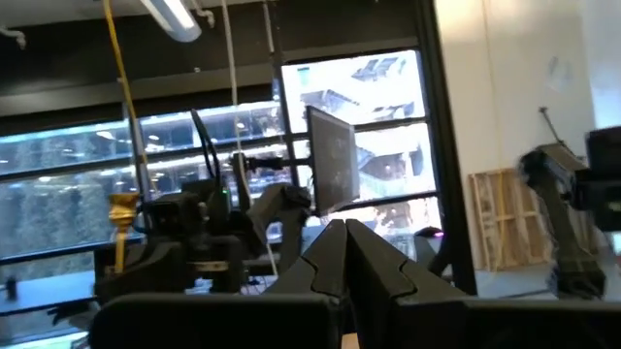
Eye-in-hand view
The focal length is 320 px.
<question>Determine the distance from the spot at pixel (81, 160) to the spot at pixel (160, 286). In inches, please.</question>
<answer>143.8</answer>
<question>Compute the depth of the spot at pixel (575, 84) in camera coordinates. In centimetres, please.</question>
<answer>290.9</answer>
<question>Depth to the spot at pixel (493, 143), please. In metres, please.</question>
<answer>3.117</answer>
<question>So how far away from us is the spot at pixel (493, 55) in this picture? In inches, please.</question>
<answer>117.9</answer>
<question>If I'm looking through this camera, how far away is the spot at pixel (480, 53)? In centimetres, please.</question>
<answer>301.0</answer>
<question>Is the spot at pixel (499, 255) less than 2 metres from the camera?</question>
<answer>no</answer>
